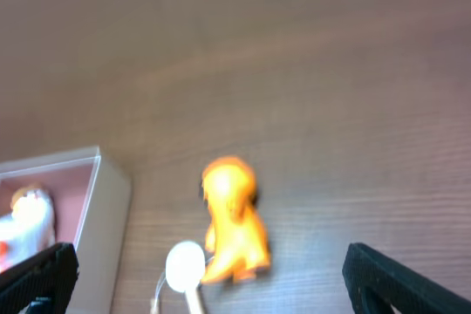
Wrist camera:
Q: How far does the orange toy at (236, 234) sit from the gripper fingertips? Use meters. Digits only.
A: 0.208
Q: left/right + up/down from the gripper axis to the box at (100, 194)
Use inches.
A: left: 5.3 and down: 4.8
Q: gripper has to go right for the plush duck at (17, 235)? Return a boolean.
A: False
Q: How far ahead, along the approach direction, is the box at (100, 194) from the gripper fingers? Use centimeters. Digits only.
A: 23.3
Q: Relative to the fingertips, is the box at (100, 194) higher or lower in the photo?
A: Higher
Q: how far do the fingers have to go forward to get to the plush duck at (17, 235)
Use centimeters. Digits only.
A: 22.2
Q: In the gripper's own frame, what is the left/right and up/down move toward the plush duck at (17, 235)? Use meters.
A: left: 0.252 and down: 0.180
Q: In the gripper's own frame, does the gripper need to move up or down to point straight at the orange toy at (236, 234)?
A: down
